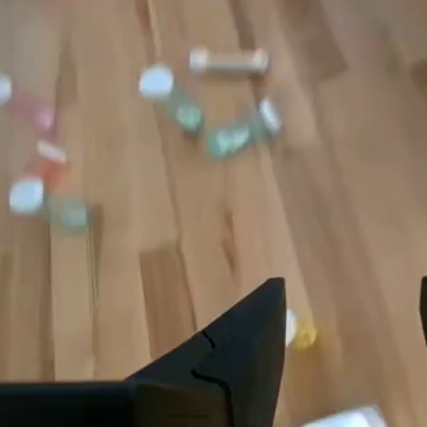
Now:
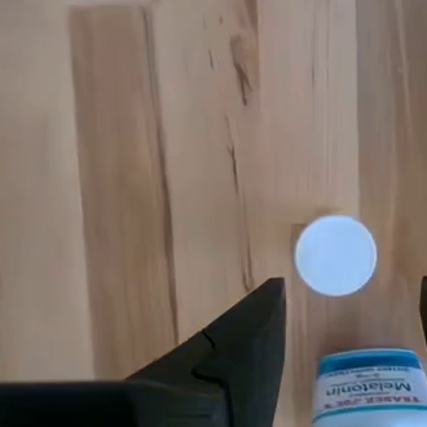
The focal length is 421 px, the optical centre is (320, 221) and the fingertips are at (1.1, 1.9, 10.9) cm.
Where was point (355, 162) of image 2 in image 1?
[303, 291]
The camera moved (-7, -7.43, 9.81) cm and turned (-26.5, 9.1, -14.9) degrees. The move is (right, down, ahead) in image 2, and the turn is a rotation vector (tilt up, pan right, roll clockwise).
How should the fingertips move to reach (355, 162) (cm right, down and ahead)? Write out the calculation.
Same point in image 1: (303, 291)
Lens distortion: small
Corrected for the turn = (303, 291) rotated by (26.5, -9.1, 14.9) degrees = (241, 76)
Shift in x = 241 - 355 = -114 px
Pixels from centre = 241 - 320 = -79 px
Depth = (focal length * move right - pixels from centre * move ahead) / shift = (421 * (-7) - (-79) * 9.81) / (-114) = (-2947 - (-774.99)) / (-114) = -2172.01 / (-114) = 19.1 cm
Right of the camera = (x - centre x) * depth / focal length = (355 - 320) * 19.1 / 421 = 1.6 cm
Down from the camera = (y - centre y) * depth / focal length = (162 - 221) * 19.1 / 421 = -2.7 cm
Offset = (right, down, depth) - fingertips = (1.6, -2.7, 19.1) - (1.1, 1.9, 10.9) = (0.5, -4.6, 8.2) cm
If I closed now, would that point be between the fingertips? no
